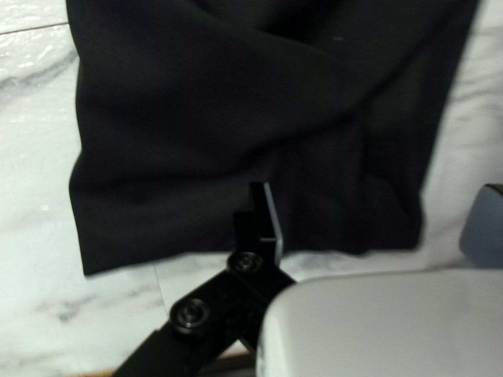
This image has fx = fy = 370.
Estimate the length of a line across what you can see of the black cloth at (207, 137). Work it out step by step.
Physical size ≈ 22.1 cm
Edge pixels: (81, 137), (434, 137)
Size in the image = 434 - 81 = 353 px
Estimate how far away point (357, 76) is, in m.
0.210
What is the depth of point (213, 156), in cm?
21.5
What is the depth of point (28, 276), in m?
0.270
